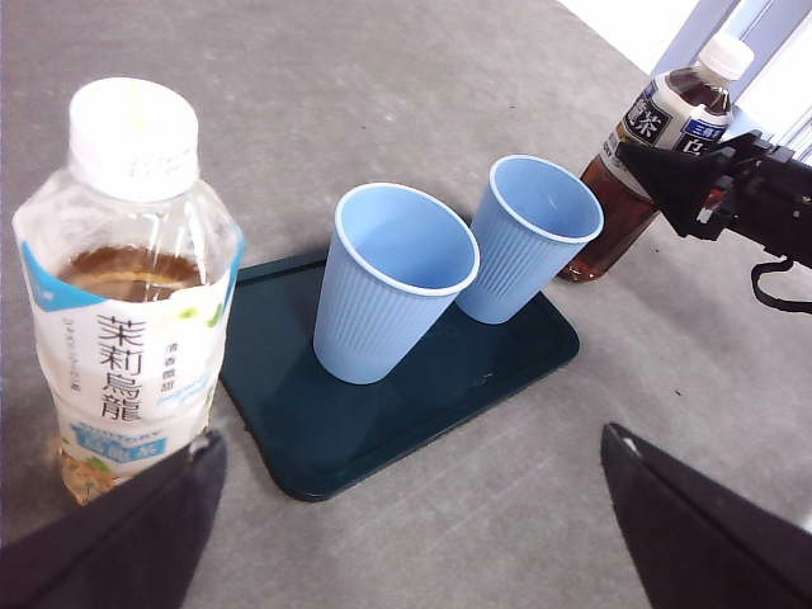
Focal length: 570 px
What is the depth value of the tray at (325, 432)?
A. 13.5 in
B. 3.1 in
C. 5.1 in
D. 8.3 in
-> A.
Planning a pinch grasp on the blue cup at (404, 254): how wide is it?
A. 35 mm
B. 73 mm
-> B.
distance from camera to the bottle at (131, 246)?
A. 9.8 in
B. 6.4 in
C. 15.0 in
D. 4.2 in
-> B.
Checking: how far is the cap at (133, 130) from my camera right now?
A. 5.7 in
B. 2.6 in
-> A.
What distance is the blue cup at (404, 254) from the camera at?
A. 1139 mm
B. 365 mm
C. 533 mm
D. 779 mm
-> B.
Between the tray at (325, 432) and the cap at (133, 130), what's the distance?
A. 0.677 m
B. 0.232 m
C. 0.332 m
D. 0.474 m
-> B.
